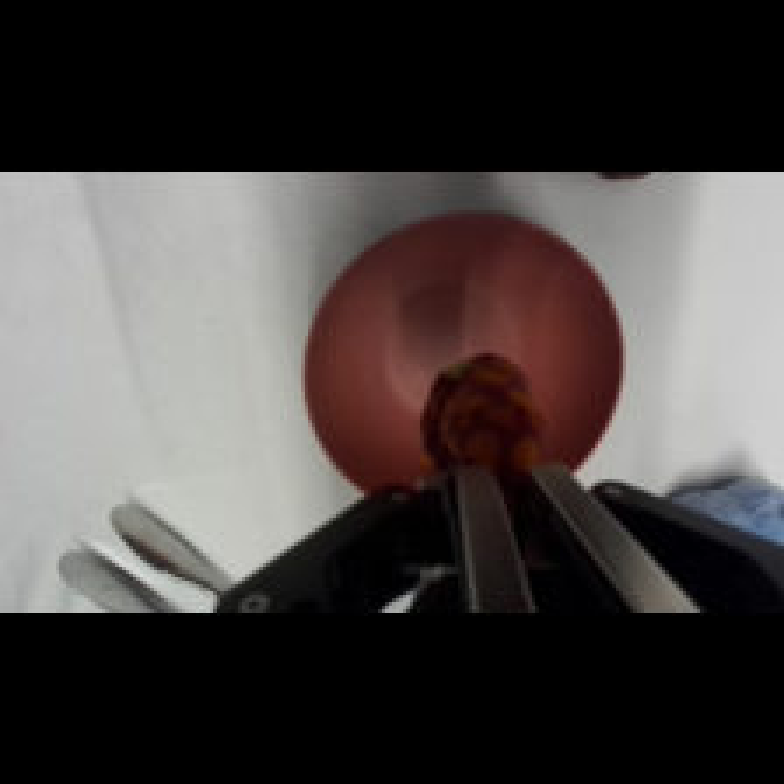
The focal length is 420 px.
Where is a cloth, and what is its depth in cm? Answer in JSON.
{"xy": [754, 509], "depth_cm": 27.5}
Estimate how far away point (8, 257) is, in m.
0.26
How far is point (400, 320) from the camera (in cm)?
27.3
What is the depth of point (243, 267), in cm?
26.6
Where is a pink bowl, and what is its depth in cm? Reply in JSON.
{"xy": [435, 295], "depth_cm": 26.9}
